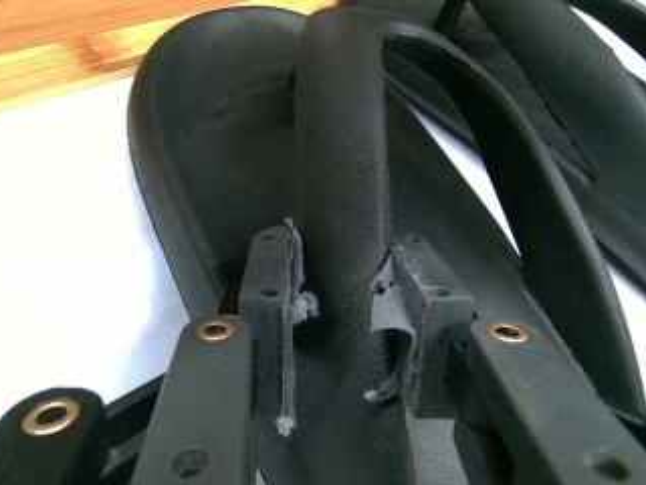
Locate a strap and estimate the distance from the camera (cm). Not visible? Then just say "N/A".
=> column 342, row 152, 10.4cm
